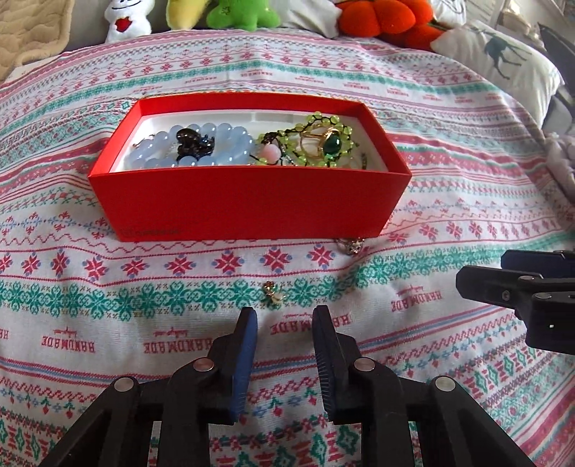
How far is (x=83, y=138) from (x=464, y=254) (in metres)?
0.356

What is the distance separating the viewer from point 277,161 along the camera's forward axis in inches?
6.18

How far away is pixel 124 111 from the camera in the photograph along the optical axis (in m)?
0.214

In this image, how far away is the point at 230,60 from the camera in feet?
0.977

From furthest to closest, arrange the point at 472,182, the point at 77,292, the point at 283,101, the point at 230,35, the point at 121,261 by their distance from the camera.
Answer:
the point at 230,35, the point at 472,182, the point at 283,101, the point at 121,261, the point at 77,292

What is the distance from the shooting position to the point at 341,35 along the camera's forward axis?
2.021 feet

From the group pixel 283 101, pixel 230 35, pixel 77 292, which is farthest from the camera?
pixel 230 35

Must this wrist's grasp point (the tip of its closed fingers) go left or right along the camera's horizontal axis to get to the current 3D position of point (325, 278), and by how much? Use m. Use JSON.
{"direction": "right", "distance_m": 0.023}

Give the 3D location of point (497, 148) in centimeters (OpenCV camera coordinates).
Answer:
(33.8, -15.0, 30.2)

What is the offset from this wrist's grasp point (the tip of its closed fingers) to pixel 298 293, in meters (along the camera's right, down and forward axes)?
(0.006, -0.006, 0.015)

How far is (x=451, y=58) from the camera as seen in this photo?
501 mm

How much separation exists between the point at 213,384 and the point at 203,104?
18.4 centimetres

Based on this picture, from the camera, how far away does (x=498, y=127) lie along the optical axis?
12.68 inches

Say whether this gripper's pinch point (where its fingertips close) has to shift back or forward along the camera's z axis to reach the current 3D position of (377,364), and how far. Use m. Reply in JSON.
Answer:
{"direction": "back", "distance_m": 0.058}

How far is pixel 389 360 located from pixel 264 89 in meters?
0.297

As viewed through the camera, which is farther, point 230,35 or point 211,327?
point 230,35

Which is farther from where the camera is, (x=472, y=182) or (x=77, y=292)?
(x=472, y=182)

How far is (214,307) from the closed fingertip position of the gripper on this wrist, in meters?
0.038

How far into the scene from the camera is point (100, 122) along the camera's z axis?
0.192 meters

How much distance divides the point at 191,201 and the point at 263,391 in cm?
10.2

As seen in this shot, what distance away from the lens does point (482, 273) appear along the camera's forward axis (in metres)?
0.111

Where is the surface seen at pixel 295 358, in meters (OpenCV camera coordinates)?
(0.004, 0.057, 0.119)

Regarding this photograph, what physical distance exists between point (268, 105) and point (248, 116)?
18mm

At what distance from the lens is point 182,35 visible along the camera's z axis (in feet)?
1.008

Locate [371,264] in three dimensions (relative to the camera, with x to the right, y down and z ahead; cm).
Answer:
(5.2, 1.4, 15.6)

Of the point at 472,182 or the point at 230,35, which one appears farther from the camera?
the point at 230,35

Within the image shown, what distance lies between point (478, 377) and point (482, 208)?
173mm
